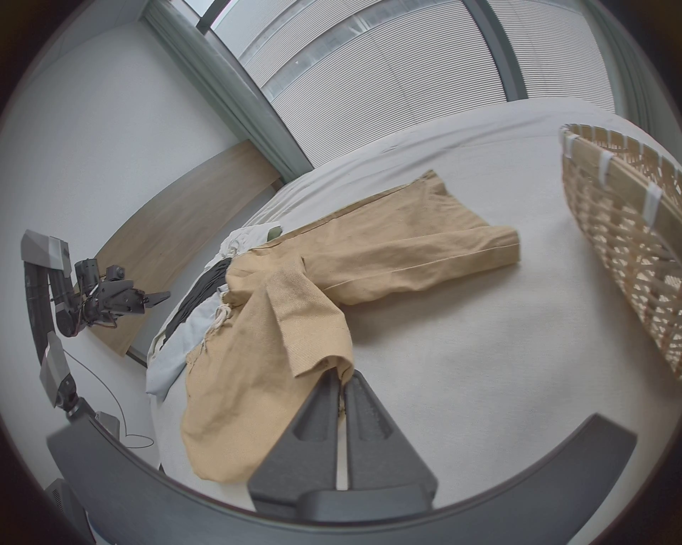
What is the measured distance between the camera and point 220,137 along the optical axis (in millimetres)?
966

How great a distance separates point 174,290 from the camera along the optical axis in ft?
2.401

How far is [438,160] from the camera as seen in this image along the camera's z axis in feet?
0.976

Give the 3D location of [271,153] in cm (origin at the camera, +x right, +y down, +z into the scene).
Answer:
(-49.5, -86.4, 112.8)

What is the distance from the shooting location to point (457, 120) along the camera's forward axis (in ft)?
1.531

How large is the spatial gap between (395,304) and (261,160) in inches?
58.08

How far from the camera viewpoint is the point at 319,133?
3.474ft

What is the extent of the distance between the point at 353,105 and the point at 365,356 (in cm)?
129.7

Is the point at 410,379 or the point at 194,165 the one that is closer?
the point at 410,379

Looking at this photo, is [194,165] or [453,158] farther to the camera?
[194,165]

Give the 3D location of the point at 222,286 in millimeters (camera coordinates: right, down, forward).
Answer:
(-279, 29, 388)

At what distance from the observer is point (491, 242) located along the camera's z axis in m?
0.112

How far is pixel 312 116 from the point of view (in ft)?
3.224

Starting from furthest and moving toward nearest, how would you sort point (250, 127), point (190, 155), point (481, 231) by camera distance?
point (250, 127), point (190, 155), point (481, 231)

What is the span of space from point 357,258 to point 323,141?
4.322ft

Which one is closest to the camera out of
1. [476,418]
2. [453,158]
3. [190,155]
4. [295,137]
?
[476,418]

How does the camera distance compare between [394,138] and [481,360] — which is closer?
[481,360]

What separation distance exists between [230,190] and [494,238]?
128.8 cm

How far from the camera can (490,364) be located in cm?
8.4

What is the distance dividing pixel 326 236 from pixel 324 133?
1.155m

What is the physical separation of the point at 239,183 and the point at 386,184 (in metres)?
1.103

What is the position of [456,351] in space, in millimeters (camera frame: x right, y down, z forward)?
(77, 51, 102)

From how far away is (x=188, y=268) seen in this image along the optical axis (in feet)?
2.614
